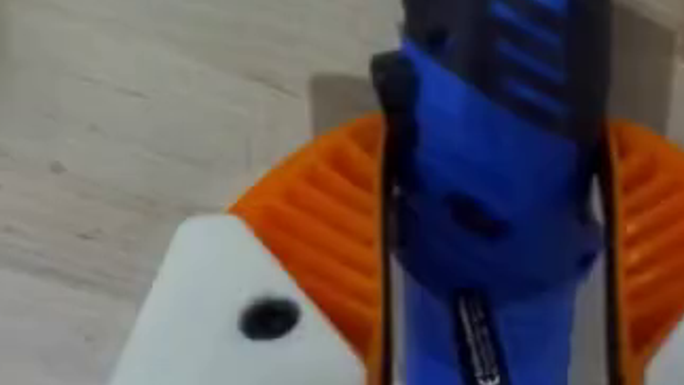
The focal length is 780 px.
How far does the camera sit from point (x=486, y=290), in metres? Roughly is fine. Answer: Looks like 0.18 m.
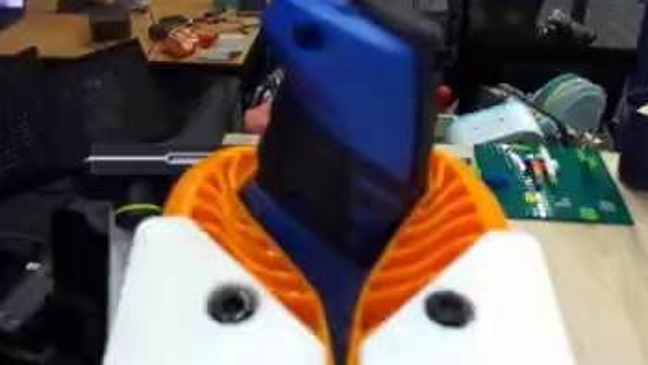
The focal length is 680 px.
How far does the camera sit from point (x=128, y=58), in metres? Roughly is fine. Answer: Looks like 1.12 m.
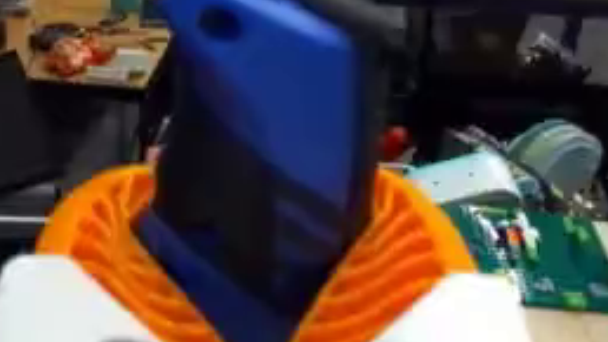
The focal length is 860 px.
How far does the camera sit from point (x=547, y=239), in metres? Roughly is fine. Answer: Looks like 0.88 m.
